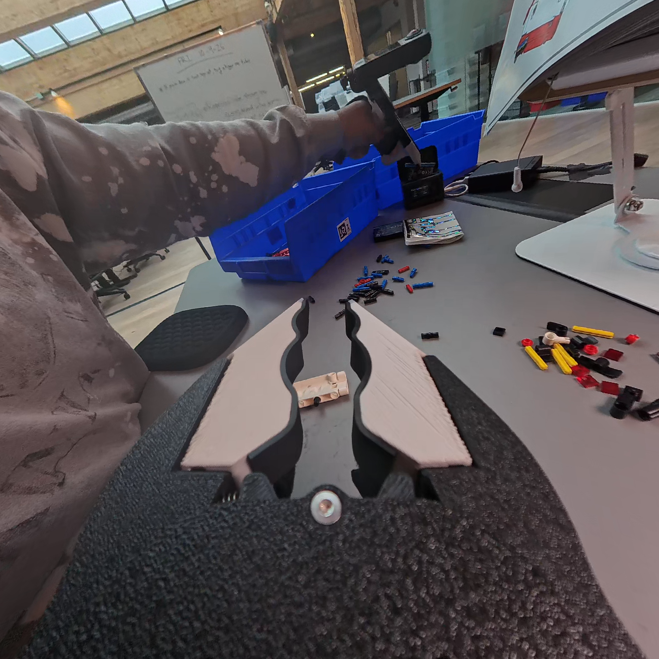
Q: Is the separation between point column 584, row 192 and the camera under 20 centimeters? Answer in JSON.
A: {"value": false}
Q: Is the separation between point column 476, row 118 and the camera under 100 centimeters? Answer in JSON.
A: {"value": true}
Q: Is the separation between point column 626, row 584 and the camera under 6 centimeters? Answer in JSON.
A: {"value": false}
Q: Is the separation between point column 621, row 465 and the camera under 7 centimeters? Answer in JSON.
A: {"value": false}
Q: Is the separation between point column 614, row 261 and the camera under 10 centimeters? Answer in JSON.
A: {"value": false}
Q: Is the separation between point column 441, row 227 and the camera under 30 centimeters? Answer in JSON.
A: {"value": false}
